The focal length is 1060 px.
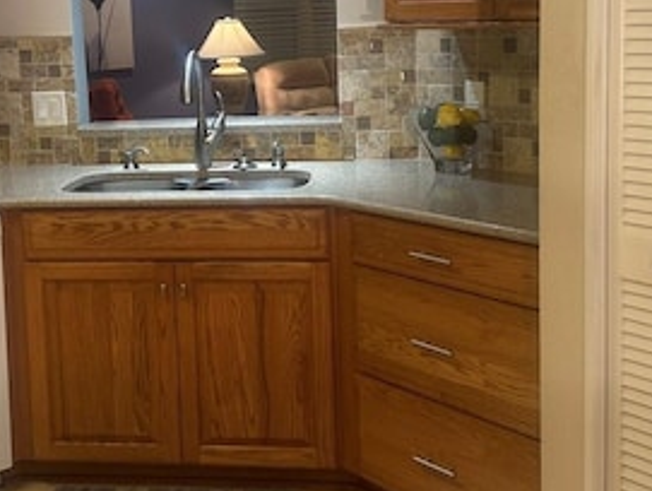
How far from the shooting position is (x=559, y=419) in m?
2.35

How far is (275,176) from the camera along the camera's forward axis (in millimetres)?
3370

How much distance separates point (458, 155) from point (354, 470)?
37.3 inches

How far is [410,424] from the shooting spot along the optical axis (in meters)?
2.86

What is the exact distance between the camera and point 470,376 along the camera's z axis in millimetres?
2672

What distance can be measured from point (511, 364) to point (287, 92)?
9.20 ft

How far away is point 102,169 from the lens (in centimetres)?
350

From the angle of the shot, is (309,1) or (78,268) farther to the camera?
(309,1)

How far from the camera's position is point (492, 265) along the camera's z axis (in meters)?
2.55

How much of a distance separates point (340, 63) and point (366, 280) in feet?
2.86

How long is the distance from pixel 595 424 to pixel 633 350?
191mm

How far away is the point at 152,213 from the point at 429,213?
0.79m

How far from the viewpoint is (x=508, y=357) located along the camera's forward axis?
2.56m

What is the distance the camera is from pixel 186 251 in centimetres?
297

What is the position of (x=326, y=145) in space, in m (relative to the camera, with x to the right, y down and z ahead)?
(0.00, -0.33, 3.51)

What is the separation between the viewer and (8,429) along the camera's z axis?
3120 mm

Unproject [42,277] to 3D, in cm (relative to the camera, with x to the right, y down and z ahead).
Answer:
(-82, 9, 304)

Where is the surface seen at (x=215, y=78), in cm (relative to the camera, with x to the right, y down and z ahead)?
(-51, -77, 481)

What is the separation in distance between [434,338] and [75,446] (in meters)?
1.14
